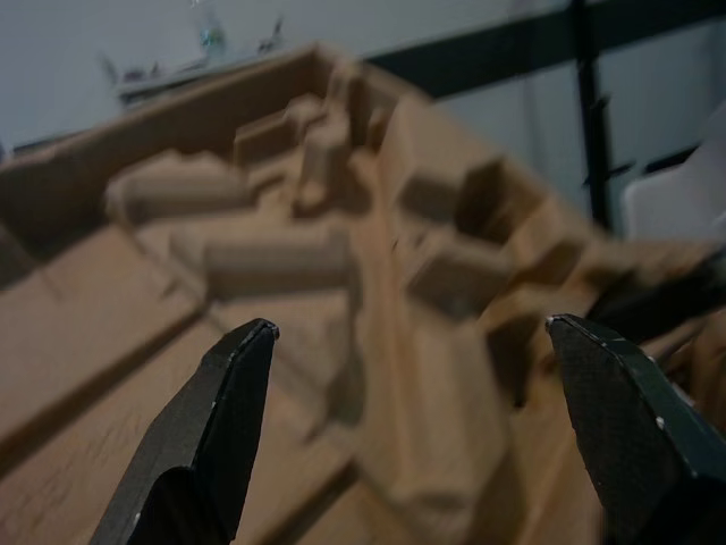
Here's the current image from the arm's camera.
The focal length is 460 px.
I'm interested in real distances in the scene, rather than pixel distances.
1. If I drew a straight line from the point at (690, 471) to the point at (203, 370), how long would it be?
7.8 cm
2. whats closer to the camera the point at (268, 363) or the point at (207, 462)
the point at (207, 462)
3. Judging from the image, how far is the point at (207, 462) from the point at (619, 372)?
6.9 cm
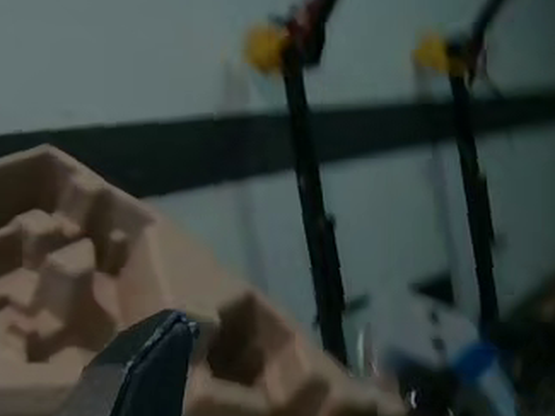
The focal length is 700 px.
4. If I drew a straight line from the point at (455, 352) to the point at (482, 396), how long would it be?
2.3 cm
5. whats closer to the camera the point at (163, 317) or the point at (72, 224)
the point at (163, 317)
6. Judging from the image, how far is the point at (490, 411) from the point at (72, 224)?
25.0 cm
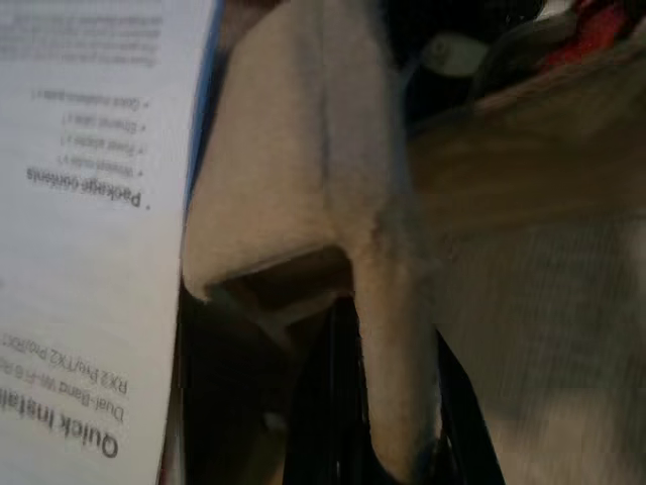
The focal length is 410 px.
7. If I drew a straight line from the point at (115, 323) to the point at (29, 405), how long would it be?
3.5 cm
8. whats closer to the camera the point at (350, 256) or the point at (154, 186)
the point at (350, 256)
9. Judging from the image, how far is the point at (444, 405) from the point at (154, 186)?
7.8 cm
